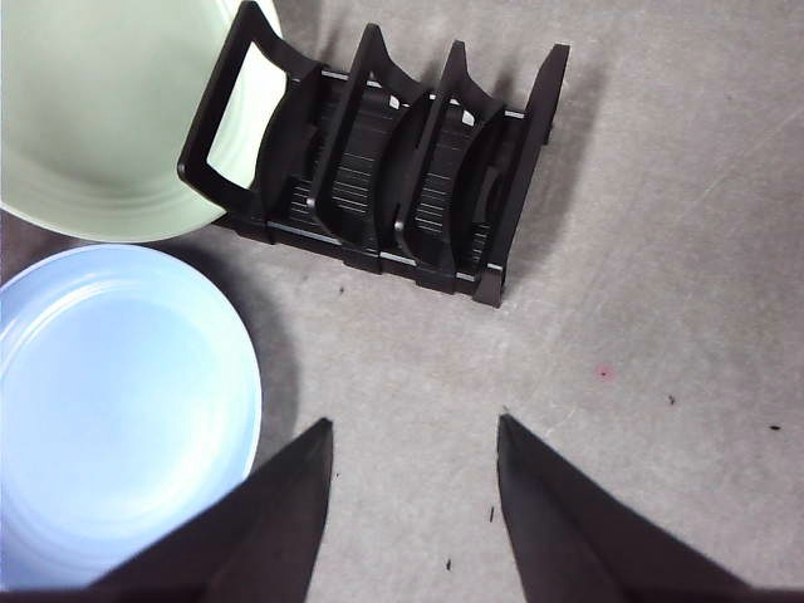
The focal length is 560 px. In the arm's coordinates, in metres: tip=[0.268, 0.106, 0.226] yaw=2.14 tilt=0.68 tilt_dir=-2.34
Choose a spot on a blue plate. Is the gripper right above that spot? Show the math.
Blue plate: at (130, 386)
Going straight down, the gripper lands at: (475, 454)
Error right in the picture ≈ -0.203 m
Error up in the picture ≈ 0.037 m
Picture right, in the arm's axes = (cos(yaw), sin(yaw)) = (cos(2.14), sin(2.14)) = (-0.539, 0.842)
Picture up, in the arm's axes = (-sin(yaw), cos(yaw)) = (-0.842, -0.539)
Move = error right × picture right + error up × picture up = -0.203 × (-0.539, 0.842) + 0.037 × (-0.842, -0.539) = (0.078, -0.191) m
New position = tip + move = (0.268, 0.106) + (0.078, -0.191) = (0.346, -0.085) m
Distance to move = √(0.078² + (-0.191)²) = 0.206 m
Lined up (within 0.02 m)? 0.206 ≥ 0.02, so no
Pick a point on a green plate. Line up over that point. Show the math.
Green plate: at (104, 76)
Going straight down, the gripper lands at: (475, 454)
Error right in the picture ≈ -0.195 m
Error up in the picture ≈ 0.200 m
Picture right, in the arm's axes = (cos(yaw), sin(yaw)) = (cos(2.14), sin(2.14)) = (-0.539, 0.842)
Picture up, in the arm's axes = (-sin(yaw), cos(yaw)) = (-0.842, -0.539)
Move = error right × picture right + error up × picture up = -0.195 × (-0.539, 0.842) + 0.200 × (-0.842, -0.539) = (-0.063, -0.272) m
New position = tip + move = (0.268, 0.106) + (-0.063, -0.272) = (0.205, -0.166) m
Distance to move = √((-0.063)² + (-0.272)²) = 0.279 m
Already lined up (within 0.02 m)? 0.279 ≥ 0.02, so no
